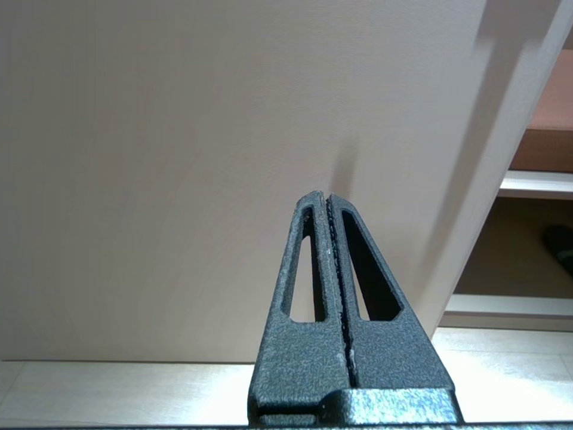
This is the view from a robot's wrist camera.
Need depth of the door located at (146,150) from the camera. Roughly is fine. about 51 centimeters
How far is the spot at pixel (446,217) to the door located at (146,150)? Roughly is fine. about 44 centimeters
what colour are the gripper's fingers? dark grey or black
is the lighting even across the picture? no, it's brighter along the floor and dimmer toward the upper left, with some soft shadows.
Can you measure the spot at pixel (147,390) to the spot at pixel (174,236)? Roughly is fine. about 39 centimeters
Of the spot at pixel (446,217) and the spot at pixel (477,365), which sits deeper in the scene? the spot at pixel (477,365)
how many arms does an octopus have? an octopus has eight arms.
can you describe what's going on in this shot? a gripper with its two fingers closed together points toward a large, plain flat panel that looks like a door. there's a strip of pale floor below it, and some shelves are visible past its edge on the right. the gripper doesn't seem to be holding anything.
